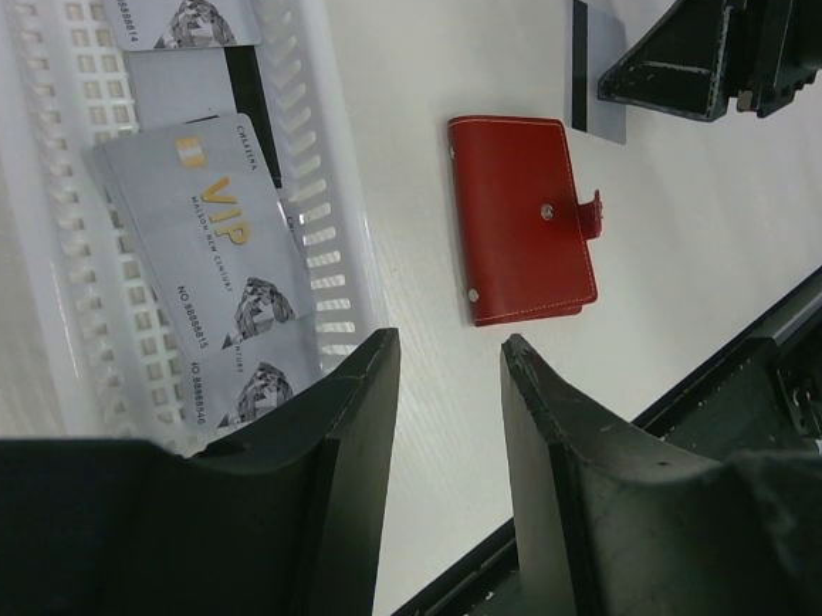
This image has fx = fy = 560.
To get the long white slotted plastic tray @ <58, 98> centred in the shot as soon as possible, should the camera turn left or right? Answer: left
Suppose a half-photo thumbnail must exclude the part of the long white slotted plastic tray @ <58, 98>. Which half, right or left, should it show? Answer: right
